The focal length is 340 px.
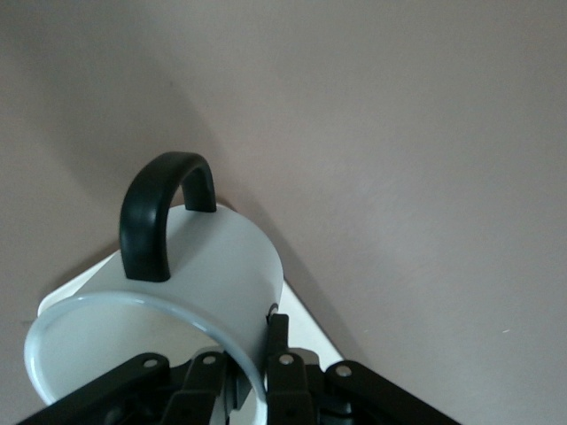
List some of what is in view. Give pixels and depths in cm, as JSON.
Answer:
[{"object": "black handle", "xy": [145, 232], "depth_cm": 10.8}]

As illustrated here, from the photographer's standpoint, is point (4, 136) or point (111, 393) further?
point (4, 136)

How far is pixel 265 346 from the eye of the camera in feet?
0.43

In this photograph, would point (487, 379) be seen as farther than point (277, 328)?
Yes

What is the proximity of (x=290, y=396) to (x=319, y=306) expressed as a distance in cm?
26.2

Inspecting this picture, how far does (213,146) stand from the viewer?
0.927ft

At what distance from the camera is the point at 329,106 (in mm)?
277

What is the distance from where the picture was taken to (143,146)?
10.95 inches

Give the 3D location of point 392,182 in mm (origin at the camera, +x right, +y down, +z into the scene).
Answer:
(94, -30, 305)

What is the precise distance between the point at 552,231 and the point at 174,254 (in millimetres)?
366

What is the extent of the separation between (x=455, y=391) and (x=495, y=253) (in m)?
0.19

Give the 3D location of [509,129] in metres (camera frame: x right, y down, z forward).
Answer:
(0.193, -0.075, 0.295)

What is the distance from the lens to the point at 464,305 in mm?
362

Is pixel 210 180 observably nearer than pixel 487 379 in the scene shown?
Yes

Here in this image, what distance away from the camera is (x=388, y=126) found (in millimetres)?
287

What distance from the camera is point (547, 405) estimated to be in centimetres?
43.0

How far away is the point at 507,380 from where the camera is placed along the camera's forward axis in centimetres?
40.8

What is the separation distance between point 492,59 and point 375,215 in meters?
0.16
